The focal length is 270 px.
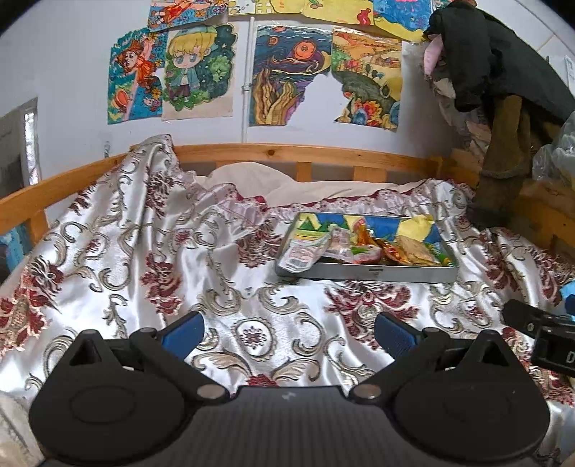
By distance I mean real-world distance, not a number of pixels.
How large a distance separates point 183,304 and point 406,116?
0.920 m

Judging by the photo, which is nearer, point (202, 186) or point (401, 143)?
point (202, 186)

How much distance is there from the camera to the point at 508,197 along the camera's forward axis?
46.6cm

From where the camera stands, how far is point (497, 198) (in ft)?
1.548

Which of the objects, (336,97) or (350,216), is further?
(336,97)

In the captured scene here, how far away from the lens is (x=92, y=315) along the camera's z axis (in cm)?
25.1

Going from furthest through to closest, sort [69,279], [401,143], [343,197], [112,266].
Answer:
[401,143]
[343,197]
[112,266]
[69,279]

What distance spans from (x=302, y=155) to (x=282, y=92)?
0.234 m

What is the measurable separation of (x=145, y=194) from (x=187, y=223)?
0.395 feet

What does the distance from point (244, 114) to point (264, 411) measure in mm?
900

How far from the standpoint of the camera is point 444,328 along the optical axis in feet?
1.148

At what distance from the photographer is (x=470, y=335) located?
1.071 feet

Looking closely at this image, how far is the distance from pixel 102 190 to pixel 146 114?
1.533 feet

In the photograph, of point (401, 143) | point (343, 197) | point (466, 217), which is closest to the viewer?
point (466, 217)

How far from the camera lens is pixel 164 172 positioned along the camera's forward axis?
24.53 inches

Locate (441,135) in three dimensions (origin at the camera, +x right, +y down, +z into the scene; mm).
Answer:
(576, -435, 828)

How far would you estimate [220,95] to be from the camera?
0.760 meters

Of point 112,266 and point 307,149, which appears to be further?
point 307,149

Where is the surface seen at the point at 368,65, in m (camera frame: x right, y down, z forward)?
(0.270, -0.634, 0.729)

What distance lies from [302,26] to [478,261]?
2.907 ft

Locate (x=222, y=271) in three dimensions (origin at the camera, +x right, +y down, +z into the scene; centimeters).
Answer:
(-11.8, 3.8, 46.2)

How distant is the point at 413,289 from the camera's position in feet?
1.392

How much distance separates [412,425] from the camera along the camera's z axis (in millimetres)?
44
